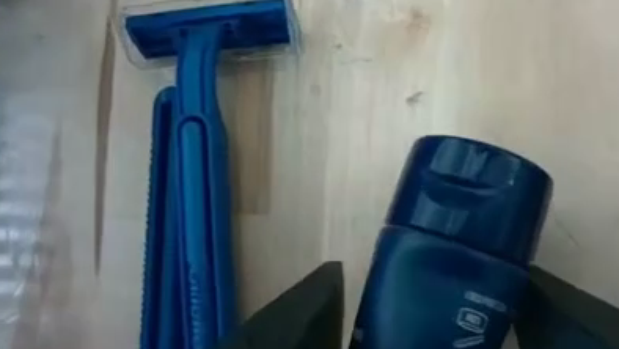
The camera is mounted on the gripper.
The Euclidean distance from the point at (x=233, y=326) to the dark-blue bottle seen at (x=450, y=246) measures 5.4 centimeters.
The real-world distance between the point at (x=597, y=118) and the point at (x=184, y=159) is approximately 8.9 centimeters.
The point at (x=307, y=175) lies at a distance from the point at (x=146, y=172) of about 4.0 centimeters.
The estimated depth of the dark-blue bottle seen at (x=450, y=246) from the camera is 7.8 centimeters.
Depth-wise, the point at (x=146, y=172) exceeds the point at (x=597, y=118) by 2.6 centimeters.
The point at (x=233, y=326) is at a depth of 11.0 centimeters.
